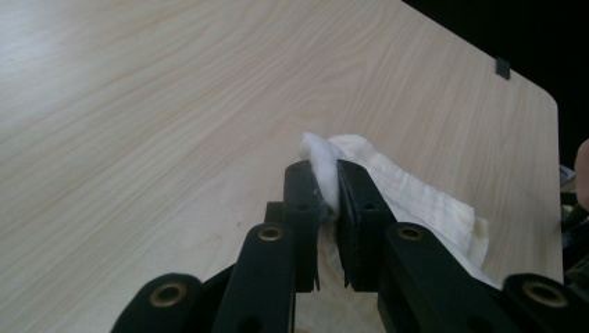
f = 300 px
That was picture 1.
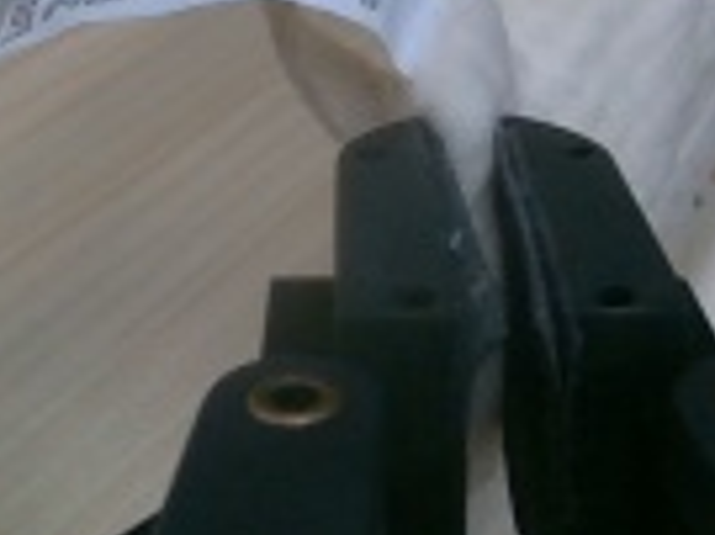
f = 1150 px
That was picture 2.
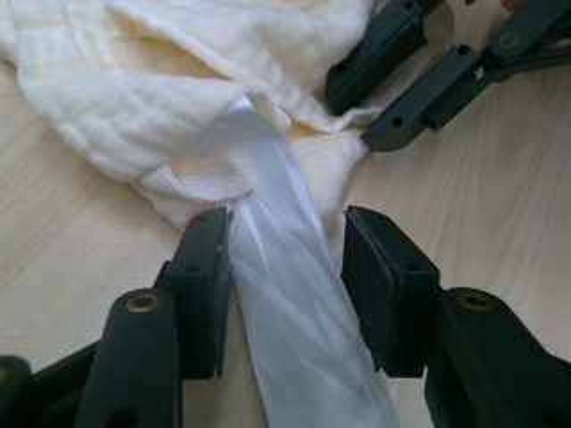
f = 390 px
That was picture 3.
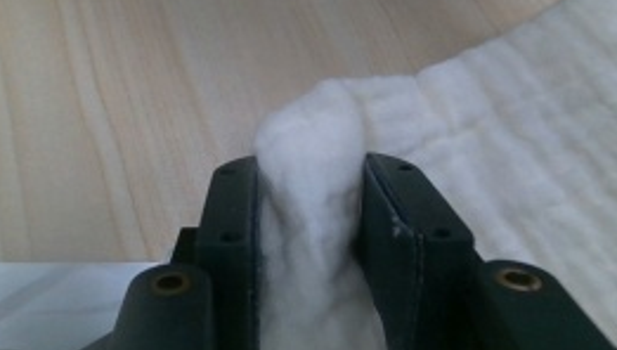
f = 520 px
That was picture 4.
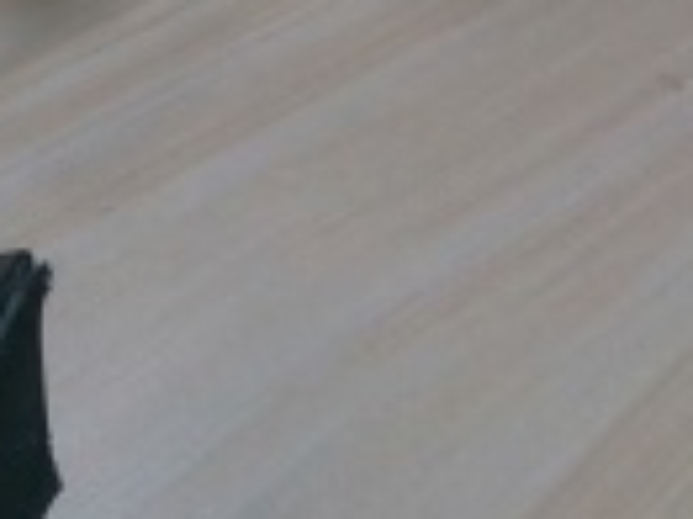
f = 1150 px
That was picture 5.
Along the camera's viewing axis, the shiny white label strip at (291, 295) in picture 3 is 9.6cm out.
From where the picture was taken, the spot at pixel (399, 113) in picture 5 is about 22.8cm away.
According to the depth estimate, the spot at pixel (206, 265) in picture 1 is 17.1cm from the camera.
